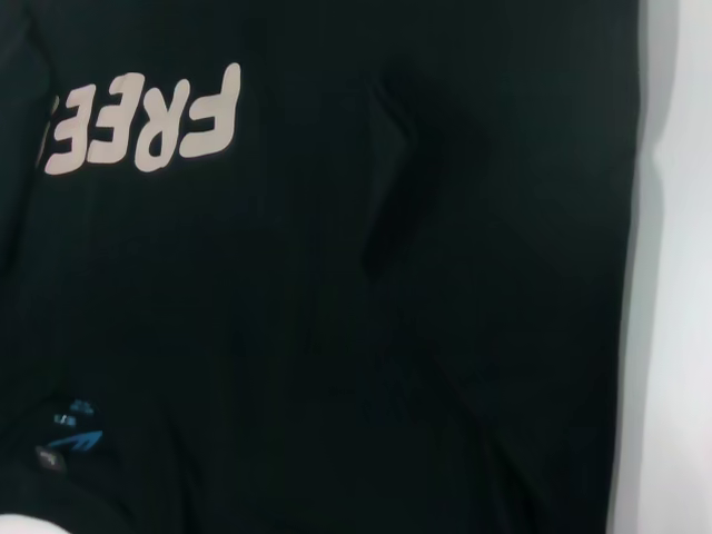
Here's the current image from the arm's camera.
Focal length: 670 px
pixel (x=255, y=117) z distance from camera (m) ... 0.325
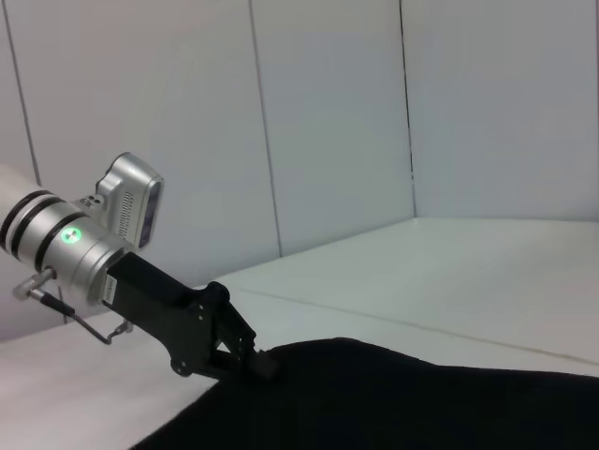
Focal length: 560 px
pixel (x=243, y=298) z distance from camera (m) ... 0.831
